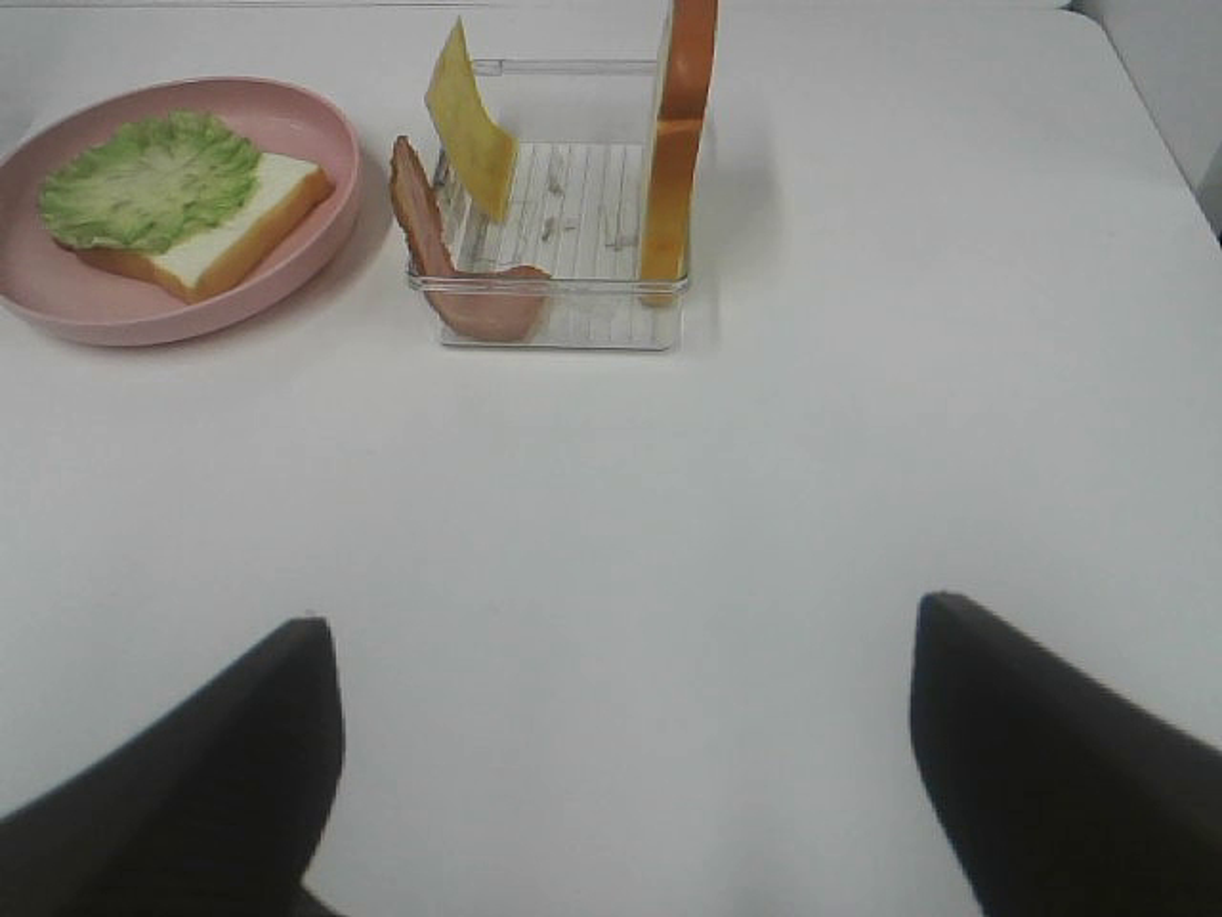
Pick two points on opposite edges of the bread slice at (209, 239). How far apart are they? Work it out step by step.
Actual span ≈ 11.2 cm
Edges: (135, 278), (327, 179)
Span in pixels = √((327 - 135)² + (278 - 179)²) = 216 px
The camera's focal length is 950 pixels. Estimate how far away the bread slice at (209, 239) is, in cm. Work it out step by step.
Distance = focal length × actual span / span in pixels = 950 × 11.2 / 216 = 49.3 cm
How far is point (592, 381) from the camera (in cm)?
45.7
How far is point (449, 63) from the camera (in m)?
0.50
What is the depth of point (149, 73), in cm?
62.9
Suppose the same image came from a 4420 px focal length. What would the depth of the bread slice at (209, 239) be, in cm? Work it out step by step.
Distance = focal length × actual span / span in pixels = 4420 × 11.2 / 216 = 229.2 cm
